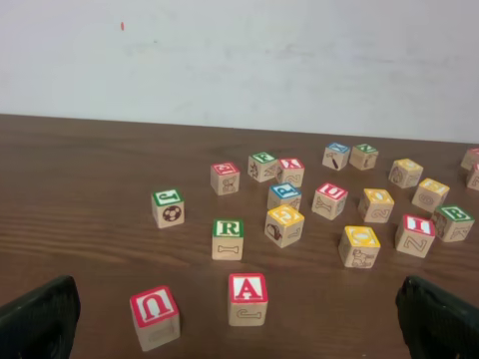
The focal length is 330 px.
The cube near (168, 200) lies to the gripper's left.
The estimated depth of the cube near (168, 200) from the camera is 14.0 inches.
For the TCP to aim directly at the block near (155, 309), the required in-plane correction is 2.3 inches to the left and 4.8 inches down.
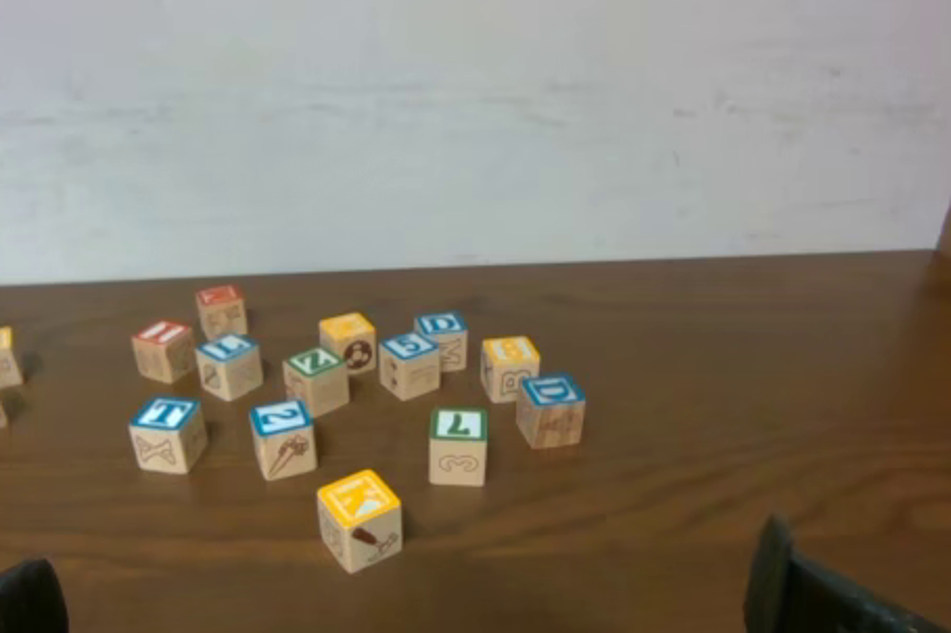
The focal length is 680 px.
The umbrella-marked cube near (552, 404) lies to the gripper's right.
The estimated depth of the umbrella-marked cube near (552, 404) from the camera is 14.9 inches.
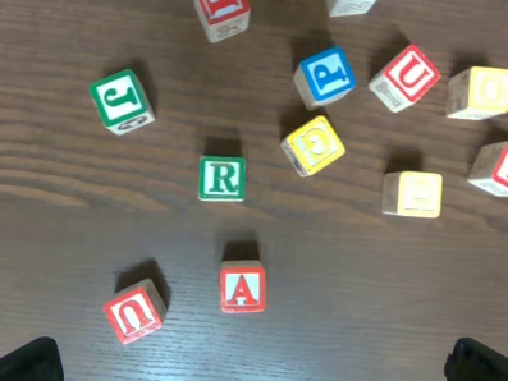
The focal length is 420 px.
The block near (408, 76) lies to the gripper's right.
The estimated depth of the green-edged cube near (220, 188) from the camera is 10.8 inches.
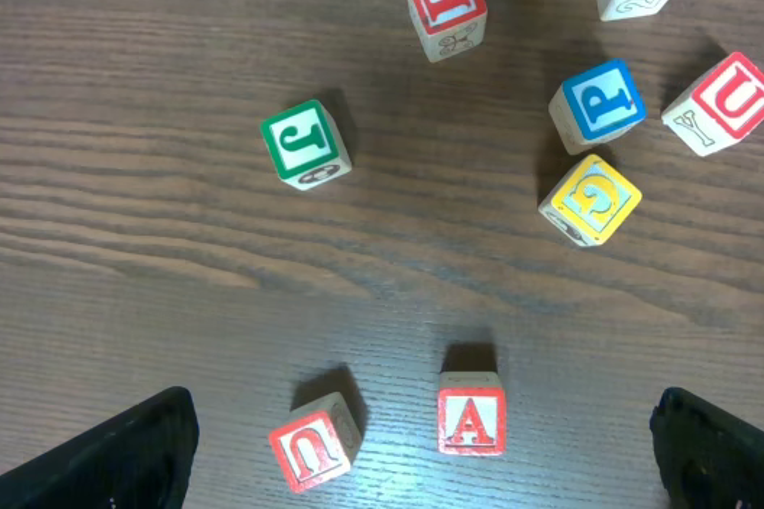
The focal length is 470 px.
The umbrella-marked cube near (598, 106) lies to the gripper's right.
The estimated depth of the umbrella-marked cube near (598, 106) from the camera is 8.2 inches.
